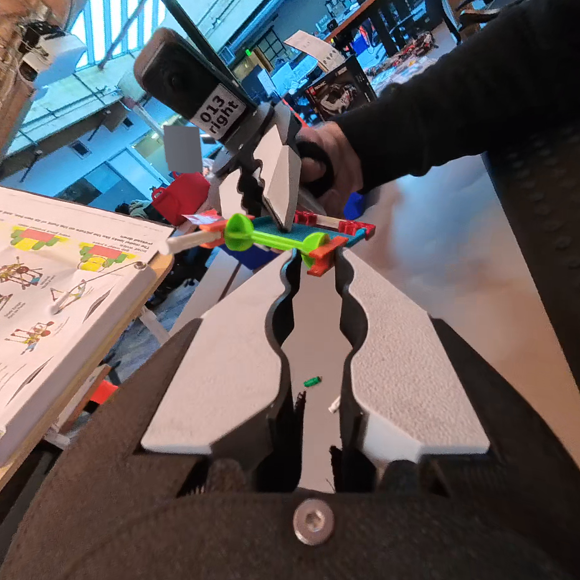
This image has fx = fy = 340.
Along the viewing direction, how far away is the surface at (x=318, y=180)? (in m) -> 0.276 meters.
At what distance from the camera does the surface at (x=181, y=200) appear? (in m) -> 2.716 meters.
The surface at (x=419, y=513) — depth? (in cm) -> 4.9 centimeters.
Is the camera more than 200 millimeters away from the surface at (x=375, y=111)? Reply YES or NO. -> YES.
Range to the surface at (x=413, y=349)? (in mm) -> 82 millimeters.
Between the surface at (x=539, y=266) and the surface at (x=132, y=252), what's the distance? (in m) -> 0.417 meters.
